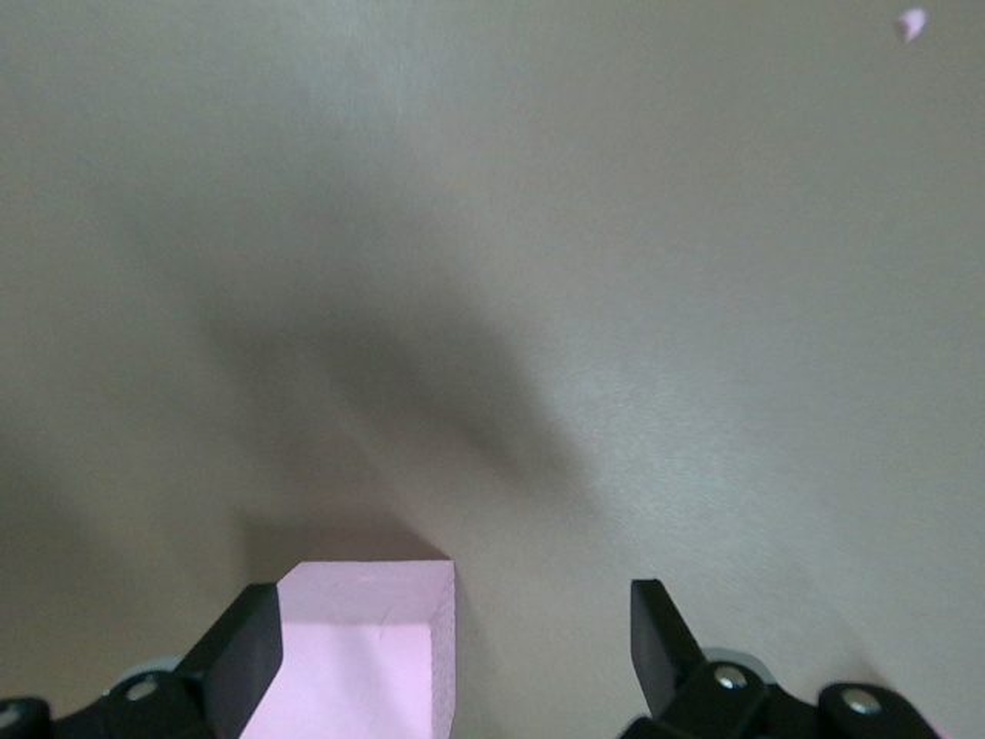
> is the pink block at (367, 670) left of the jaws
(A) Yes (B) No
A
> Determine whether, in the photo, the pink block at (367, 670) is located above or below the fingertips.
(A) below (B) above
A
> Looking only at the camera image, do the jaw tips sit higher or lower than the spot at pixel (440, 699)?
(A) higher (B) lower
A
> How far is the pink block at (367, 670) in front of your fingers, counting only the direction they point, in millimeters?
9 millimeters
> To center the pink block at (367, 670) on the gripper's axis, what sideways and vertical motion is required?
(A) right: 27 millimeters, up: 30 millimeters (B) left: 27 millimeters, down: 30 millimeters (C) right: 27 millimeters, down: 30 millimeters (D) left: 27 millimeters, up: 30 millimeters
B
